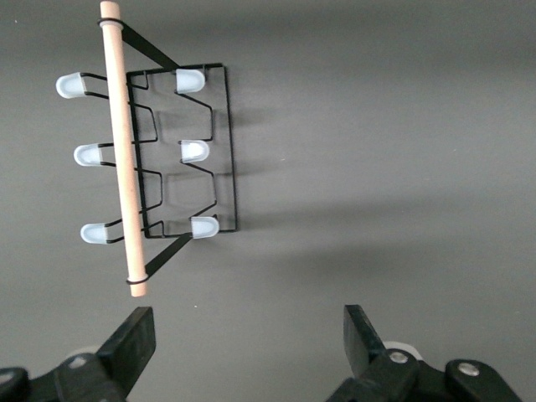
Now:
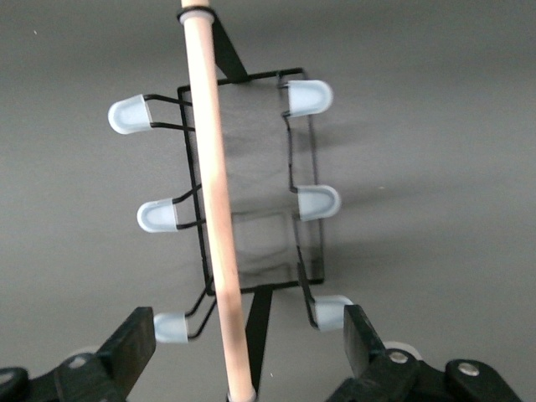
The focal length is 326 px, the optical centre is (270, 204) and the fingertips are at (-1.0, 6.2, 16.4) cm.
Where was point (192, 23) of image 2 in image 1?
[106, 29]
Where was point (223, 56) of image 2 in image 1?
[151, 52]
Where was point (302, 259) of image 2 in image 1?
[219, 212]
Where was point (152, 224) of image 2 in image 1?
[84, 161]
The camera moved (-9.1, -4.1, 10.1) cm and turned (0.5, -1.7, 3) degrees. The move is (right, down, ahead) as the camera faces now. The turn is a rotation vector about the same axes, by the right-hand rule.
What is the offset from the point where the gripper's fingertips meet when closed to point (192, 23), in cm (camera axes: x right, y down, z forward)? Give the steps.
Same point in image 1: (106, 29)
Lens distortion: small
With the camera's turn undone = (106, 29) rotated by (-0.5, 1.7, -3) degrees = (110, 44)
Disparity in x = 110 − 192 = -82 px
Pixels from centre = 110 − 270 = -160 px
Depth = (focal length × move right − pixels from centre × move ahead) / disparity = (326 × (-9.1) − (-160) × 10.1) / (-82) = (-2966.6 − (-1616)) / (-82) = -1350.6 / (-82) = 16.5 cm
Right of the camera = (x − centre x) × depth / focal length = (192 − 270) × 16.5 / 326 = -3.9 cm
Down from the camera = (y − centre y) × depth / focal length = (23 − 204) × 16.5 / 326 = -9.2 cm
Offset = (right, down, depth) − fingertips = (-3.9, -9.2, 16.5) − (-1.0, 6.2, 16.4) = (-2.9, -15.4, 0.1) cm
Is that point where the fingertips would close? no
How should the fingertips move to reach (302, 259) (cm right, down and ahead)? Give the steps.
Same point in image 1: (219, 212)
Lens distortion: small
With the camera's turn undone = (219, 212) rotated by (-0.5, 1.7, -3) degrees = (229, 217)
Disparity in x = 229 − 302 = -73 px
Pixels from centre = 229 − 270 = -41 px
Depth = (focal length × move right − pixels from centre × move ahead) / disparity = (326 × (-9.1) − (-41) × 10.1) / (-73) = (-2966.6 − (-414.1)) / (-73) = -2552.5 / (-73) = 35.0 cm
Right of the camera = (x − centre x) × depth / focal length = (302 − 270) × 35.0 / 326 = 3.4 cm
Down from the camera = (y − centre y) × depth / focal length = (259 − 204) × 35.0 / 326 = 5.9 cm
Offset = (right, down, depth) − fingertips = (3.4, 5.9, 35.0) − (-1.0, 6.2, 16.4) = (4.4, -0.3, 18.6) cm
Is that point where the fingertips would close? no
